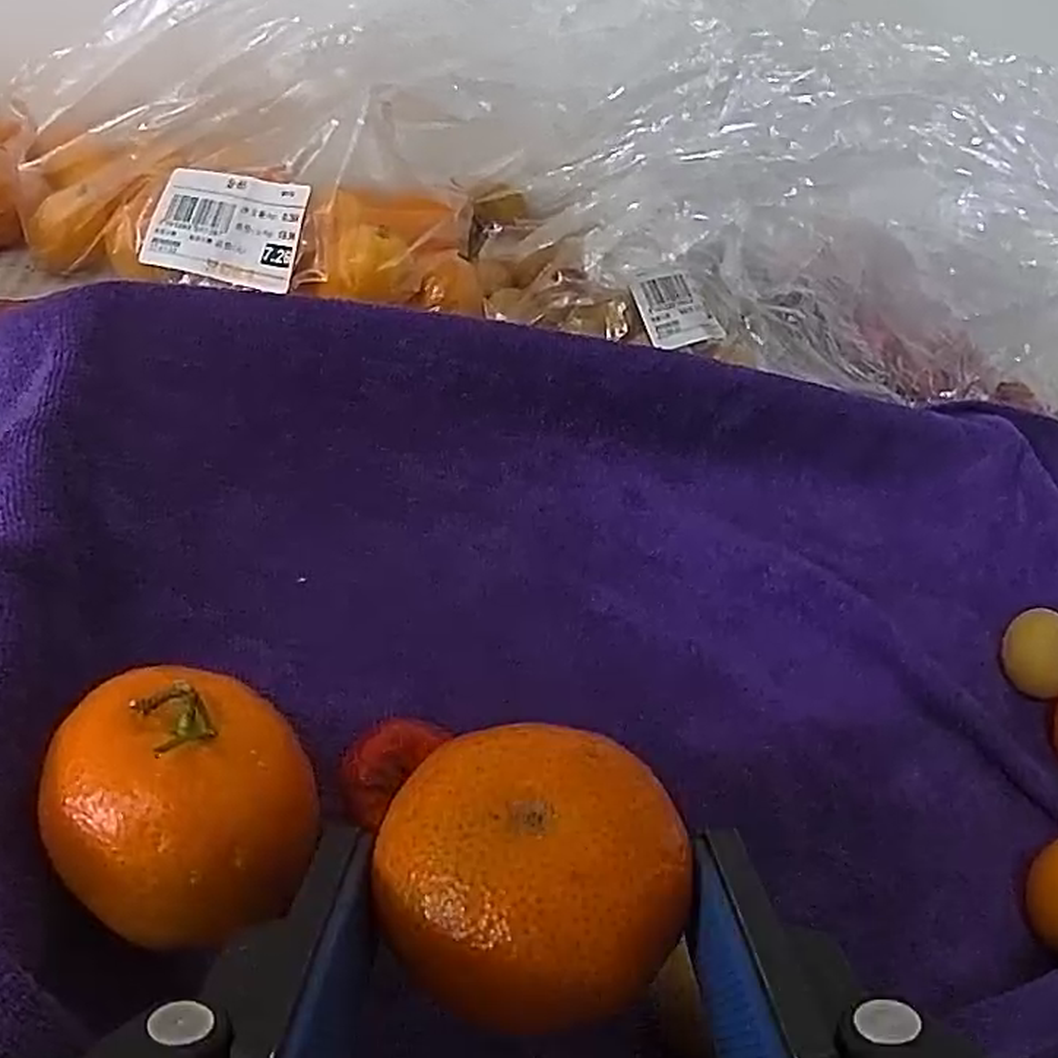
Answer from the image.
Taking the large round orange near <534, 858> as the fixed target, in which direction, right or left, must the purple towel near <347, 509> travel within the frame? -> Right.
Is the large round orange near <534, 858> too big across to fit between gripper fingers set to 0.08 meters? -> No.
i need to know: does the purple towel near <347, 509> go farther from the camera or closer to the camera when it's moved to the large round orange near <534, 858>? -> Closer.
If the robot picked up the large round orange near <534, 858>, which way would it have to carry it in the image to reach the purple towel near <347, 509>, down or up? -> Up.
